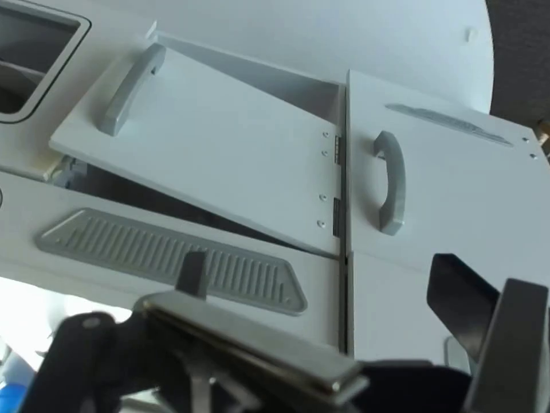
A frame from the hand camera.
depth at the surface at (407, 18) - 54.4 centimetres
camera-to-surface at (110, 265) distance - 28.1 centimetres
the surface at (293, 147) depth value - 40.6 centimetres
estimated depth of the surface at (537, 277) - 38.2 centimetres
sensor-to-surface at (117, 27) distance - 48.2 centimetres
